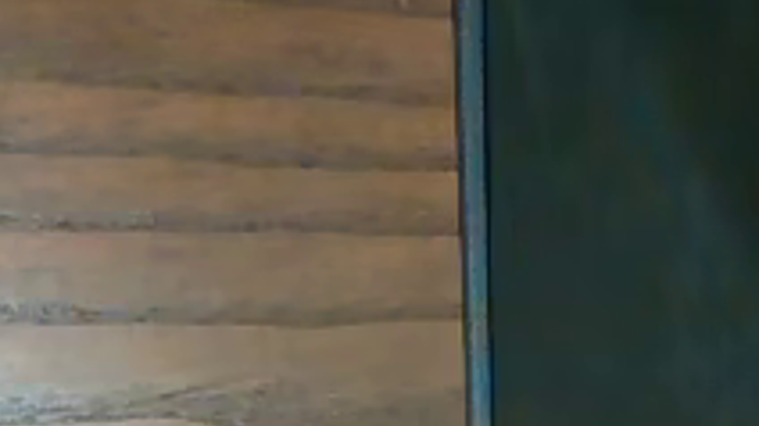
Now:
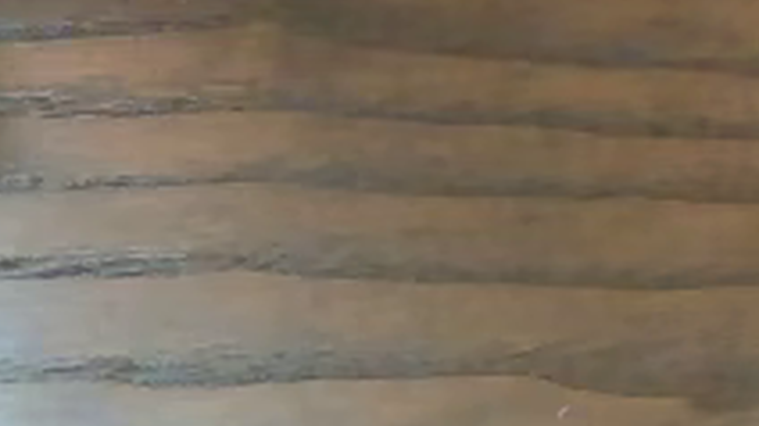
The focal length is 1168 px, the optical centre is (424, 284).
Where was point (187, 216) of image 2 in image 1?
out of view
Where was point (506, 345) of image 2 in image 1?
[149, 387]
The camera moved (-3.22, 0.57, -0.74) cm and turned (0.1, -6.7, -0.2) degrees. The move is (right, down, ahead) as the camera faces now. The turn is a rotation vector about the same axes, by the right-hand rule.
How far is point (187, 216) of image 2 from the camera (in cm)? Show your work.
Same point in image 1: out of view, so can't triangulate
Depth by eye: about 15.3 cm
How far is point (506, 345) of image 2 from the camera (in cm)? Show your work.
Same point in image 1: (149, 387)
Lens distortion: small
Corrected for the turn = (149, 387) rotated by (-0.1, 6.7, 0.2) degrees = (290, 386)
Disparity in x = 290 - 506 = -216 px
Pixels from centre = 290 - 424 = -134 px
Depth = (focal length * move right - pixels from centre * move ahead) / disparity = (1168 * (-3.22) - (-134) * (-0.74)) / (-216) = (-3760.96 - 99.16) / (-216) = -3860.12 / (-216) = 17.9 cm
